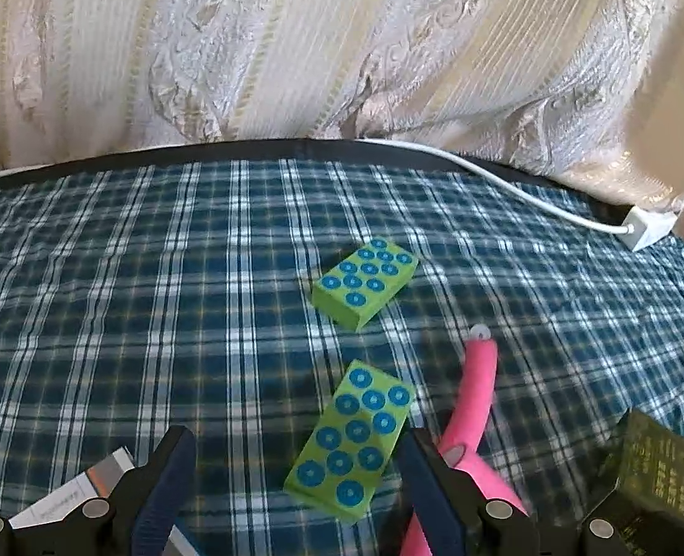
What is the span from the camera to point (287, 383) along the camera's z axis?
15.9 cm

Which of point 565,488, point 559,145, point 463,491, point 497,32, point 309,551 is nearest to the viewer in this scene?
point 463,491

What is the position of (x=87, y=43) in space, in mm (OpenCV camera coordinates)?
(-184, -192, 204)

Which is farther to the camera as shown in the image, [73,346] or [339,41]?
[339,41]

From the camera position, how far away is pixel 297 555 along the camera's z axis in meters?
0.11

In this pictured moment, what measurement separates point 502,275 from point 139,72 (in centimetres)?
31.2

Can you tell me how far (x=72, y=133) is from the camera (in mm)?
263

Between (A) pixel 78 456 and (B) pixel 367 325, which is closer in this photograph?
(A) pixel 78 456

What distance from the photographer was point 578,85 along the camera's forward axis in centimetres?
25.2

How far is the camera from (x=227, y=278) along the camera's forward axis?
198mm

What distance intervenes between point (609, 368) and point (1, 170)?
543 mm

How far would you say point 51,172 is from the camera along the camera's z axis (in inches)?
10.26

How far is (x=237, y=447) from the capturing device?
0.438 feet

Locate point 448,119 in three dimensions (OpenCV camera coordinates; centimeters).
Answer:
(10.3, -15.1, 33.1)

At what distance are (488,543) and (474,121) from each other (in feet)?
1.16

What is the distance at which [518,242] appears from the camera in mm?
280

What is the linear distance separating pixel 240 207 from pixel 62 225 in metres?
0.13

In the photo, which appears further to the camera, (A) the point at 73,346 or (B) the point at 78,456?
(A) the point at 73,346

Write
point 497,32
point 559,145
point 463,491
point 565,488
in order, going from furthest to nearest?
point 559,145 > point 497,32 > point 565,488 > point 463,491

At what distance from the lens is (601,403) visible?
7.17 inches

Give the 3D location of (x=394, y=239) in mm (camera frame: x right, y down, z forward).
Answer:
(35, -26, 249)

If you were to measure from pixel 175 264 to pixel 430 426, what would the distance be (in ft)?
0.52

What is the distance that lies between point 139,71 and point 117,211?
12.2 cm
